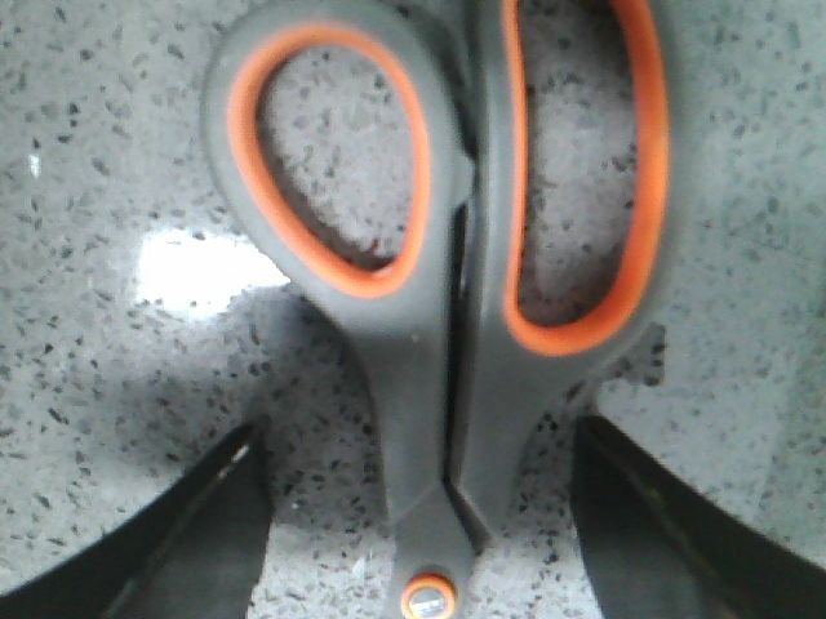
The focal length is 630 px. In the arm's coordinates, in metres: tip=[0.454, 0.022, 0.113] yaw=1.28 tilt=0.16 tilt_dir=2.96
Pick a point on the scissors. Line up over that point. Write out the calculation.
Scissors: pixel (447, 373)
Going straight down, the gripper lands at: (421, 466)
Error right in the picture ≈ 0.005 m
Error up in the picture ≈ 0.018 m
Picture right, in the arm's axes = (cos(yaw), sin(yaw)) = (cos(1.28), sin(1.28)) = (0.287, 0.958)
Picture up, in the arm's axes = (-sin(yaw), cos(yaw)) = (-0.958, 0.287)
Move = error right × picture right + error up × picture up = 0.005 × (0.287, 0.958) + 0.018 × (-0.958, 0.287) = (-0.016, 0.010) m
New position = tip + move = (0.454, 0.022) + (-0.016, 0.010) = (0.438, 0.032) m
Length of the move = √((-0.016)² + 0.010²) = 0.019 m
Lined up to begin with (within 0.02 m)? 0.019 < 0.02, so yes
